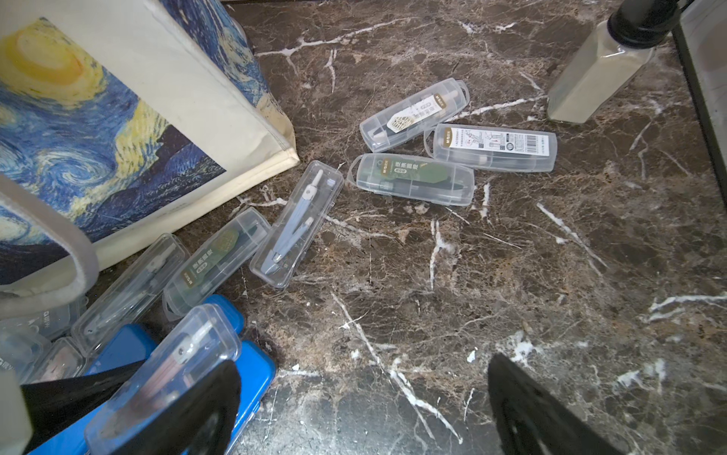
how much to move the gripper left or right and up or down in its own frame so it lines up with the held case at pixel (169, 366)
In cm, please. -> To line the gripper up with the held case at pixel (169, 366) in its own frame, it should move 14.5 centimeters left and 8.5 centimeters down.
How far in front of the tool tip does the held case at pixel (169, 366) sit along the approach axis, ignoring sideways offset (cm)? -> For the fingertips to be even with the held case at pixel (169, 366), the arm must advance 6.2 centimeters.
